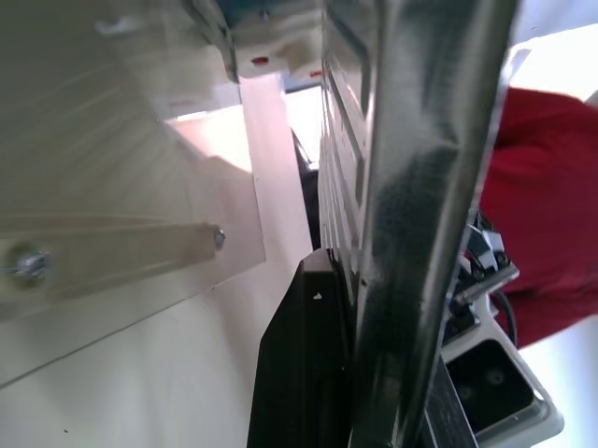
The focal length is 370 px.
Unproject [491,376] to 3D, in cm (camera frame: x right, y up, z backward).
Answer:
(9.4, -7.4, -17.8)

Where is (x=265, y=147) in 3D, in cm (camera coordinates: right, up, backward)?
(-3.9, 9.1, -43.6)

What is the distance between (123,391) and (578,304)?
0.991m

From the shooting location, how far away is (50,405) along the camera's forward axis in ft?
0.369

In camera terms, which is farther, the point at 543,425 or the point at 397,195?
the point at 543,425

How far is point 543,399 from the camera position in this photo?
0.551ft

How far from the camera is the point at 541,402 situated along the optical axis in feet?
0.547

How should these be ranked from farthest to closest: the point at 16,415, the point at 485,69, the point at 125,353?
the point at 125,353 → the point at 16,415 → the point at 485,69

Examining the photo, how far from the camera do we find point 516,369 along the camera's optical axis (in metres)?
0.175

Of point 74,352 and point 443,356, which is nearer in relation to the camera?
point 74,352

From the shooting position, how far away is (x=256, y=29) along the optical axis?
237mm

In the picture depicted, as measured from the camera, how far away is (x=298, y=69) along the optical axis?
10.64 inches

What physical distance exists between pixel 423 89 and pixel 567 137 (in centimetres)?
98.1

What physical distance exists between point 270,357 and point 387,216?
3.4 cm

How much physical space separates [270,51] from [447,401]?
0.250 metres

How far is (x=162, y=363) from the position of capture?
170 millimetres

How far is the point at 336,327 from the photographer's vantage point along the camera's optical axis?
6.8cm

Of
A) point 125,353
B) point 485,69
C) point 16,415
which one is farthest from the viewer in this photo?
point 125,353

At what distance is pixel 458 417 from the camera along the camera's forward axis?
0.201 feet

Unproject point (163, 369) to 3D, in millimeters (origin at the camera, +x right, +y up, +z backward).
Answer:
(-63, -67, -170)

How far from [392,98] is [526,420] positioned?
18.6cm

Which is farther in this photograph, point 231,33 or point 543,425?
point 231,33
